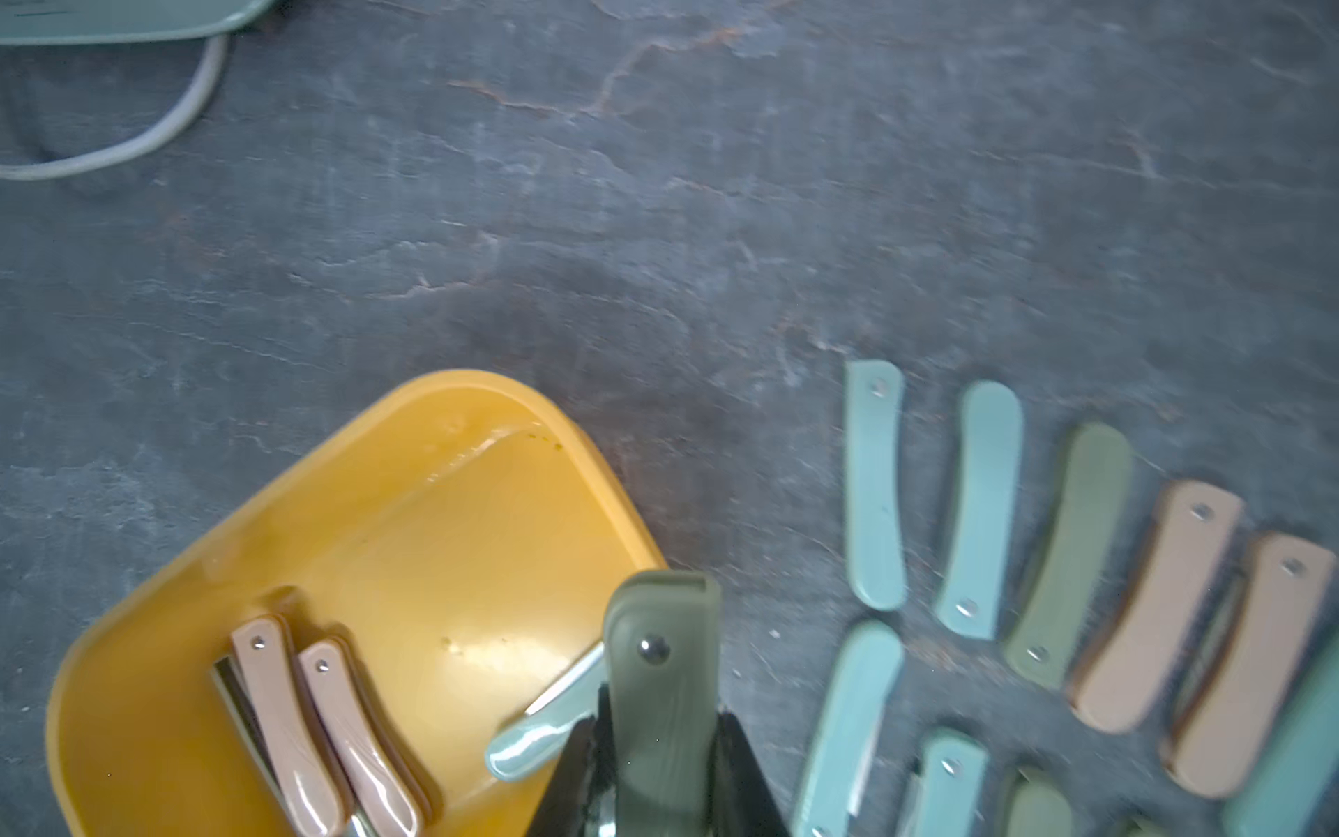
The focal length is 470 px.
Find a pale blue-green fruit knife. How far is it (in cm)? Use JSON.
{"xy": [992, 411], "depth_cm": 19.5}
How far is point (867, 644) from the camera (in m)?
0.20
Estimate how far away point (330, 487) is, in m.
0.19
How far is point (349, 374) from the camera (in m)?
0.24
